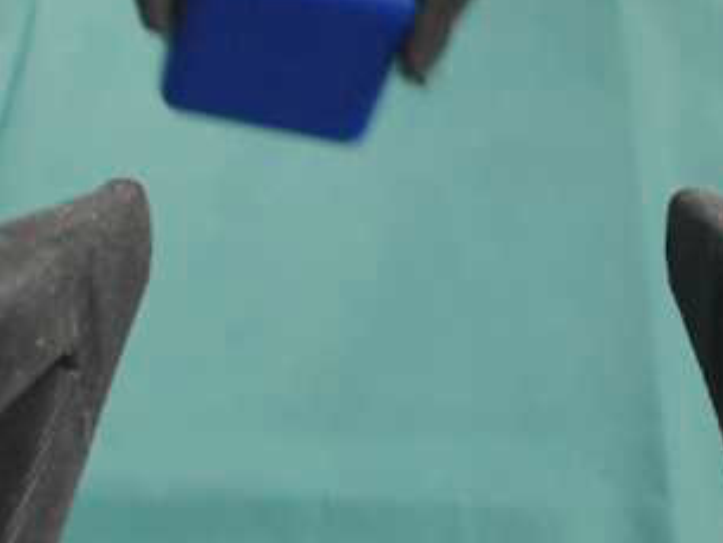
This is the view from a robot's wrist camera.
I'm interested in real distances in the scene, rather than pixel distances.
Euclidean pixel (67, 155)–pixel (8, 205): 3.0 cm
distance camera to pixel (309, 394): 49.5 cm
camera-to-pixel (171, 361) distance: 50.1 cm
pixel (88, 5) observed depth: 59.9 cm
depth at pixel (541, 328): 51.2 cm
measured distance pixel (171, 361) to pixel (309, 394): 4.7 cm
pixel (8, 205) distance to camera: 53.8 cm
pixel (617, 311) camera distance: 51.6 cm
